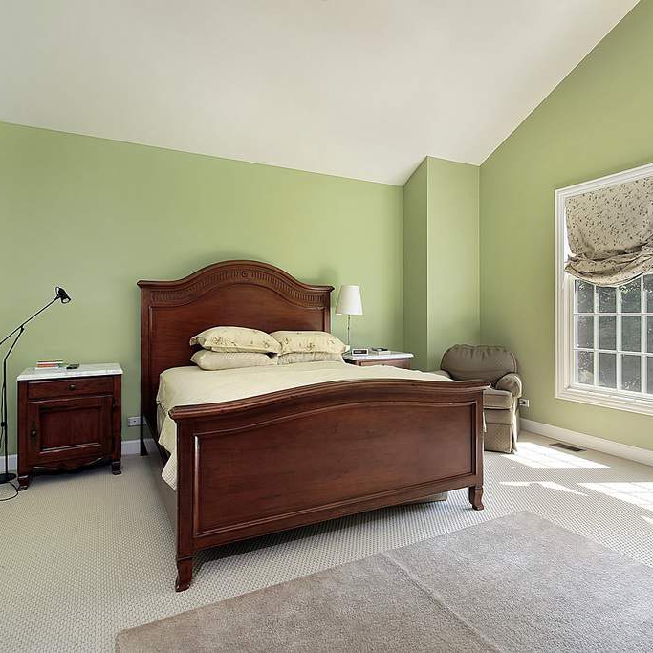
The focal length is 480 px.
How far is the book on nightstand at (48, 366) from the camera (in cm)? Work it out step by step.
Endpoints: (35, 365), (66, 365)
Actual size: about 21.7 cm
Size in the image = 66 - 35 = 31 px
Distance from the camera = focal length * actual size / size in the image = 480 * 21.7 / 31 = 336.0 cm
